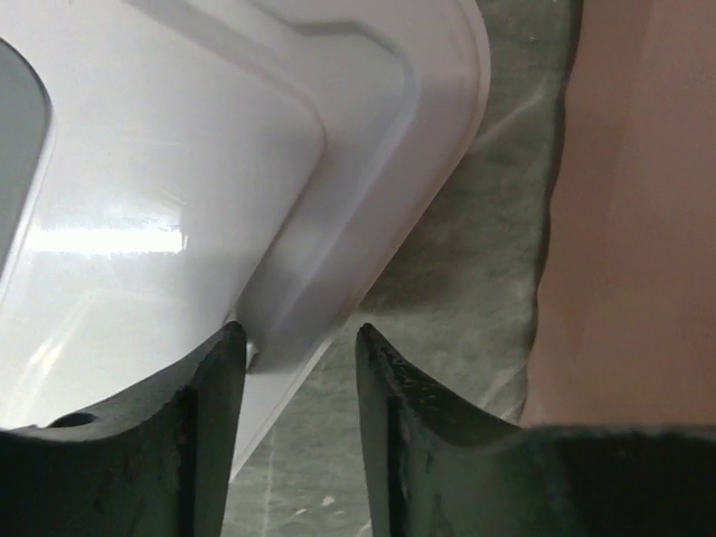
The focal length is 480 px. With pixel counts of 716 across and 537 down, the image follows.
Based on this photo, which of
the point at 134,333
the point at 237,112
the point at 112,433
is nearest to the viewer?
the point at 112,433

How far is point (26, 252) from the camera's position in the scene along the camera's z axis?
13.4 centimetres

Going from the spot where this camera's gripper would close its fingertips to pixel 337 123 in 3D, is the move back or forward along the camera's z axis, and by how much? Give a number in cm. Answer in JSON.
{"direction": "back", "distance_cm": 1.9}

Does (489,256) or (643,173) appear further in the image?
(489,256)

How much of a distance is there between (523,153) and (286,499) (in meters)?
0.162

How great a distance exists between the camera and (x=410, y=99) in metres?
0.128

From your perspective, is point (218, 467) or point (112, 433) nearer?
point (112, 433)

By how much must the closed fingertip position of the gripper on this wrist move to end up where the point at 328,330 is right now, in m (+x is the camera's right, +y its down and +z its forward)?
(0.008, 0.002, 0.011)

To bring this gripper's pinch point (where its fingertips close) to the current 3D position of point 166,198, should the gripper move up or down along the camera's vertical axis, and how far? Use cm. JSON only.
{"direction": "up", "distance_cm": 3.8}

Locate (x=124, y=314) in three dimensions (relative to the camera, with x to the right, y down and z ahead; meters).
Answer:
(-0.074, 0.015, 0.148)

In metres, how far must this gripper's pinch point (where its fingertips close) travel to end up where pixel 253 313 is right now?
0.017

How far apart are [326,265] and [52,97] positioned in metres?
0.086

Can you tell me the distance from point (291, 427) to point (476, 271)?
90mm

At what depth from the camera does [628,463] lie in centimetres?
3.4

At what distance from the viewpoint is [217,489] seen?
0.109 m

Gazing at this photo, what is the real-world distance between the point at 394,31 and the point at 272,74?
32 millimetres

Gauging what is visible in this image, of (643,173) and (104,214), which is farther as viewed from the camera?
(104,214)

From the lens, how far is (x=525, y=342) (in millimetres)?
176

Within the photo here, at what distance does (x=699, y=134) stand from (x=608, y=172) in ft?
0.100

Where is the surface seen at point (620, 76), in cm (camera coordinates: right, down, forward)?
(5.6, -4.1, 10.8)

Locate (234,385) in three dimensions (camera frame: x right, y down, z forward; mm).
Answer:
(-33, 31, 127)

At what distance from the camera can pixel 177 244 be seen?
0.456 ft

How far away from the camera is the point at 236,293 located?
149 millimetres

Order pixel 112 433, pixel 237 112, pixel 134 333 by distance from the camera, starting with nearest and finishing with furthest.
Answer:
1. pixel 112 433
2. pixel 237 112
3. pixel 134 333

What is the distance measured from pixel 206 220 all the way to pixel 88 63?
0.049 m

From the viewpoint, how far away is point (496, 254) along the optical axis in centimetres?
15.6

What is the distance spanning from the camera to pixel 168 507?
0.237 feet
